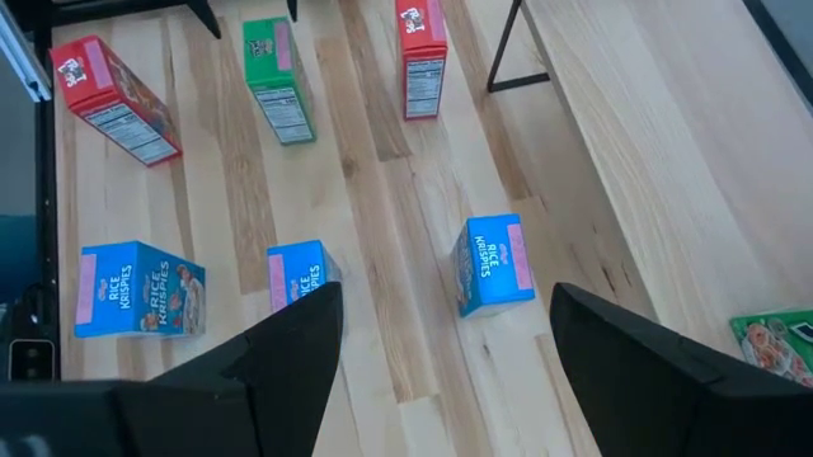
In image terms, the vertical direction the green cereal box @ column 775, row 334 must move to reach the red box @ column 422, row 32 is up.
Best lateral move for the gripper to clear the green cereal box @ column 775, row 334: left.
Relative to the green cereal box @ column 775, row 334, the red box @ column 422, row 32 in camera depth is farther.
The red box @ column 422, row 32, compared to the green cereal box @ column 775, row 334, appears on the left side in the image.
